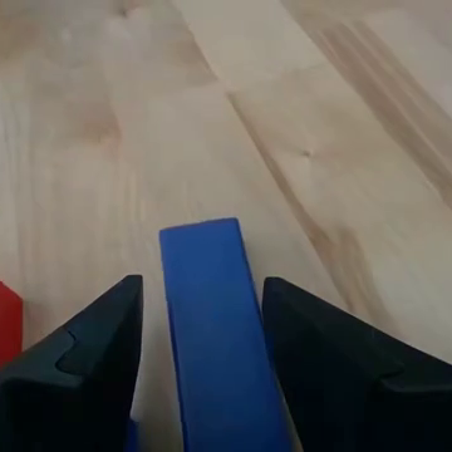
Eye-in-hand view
**Question:** Is the long blue block @ (216, 329) within a radius of 0.02 m around the gripper fingertips?
**Answer:** yes

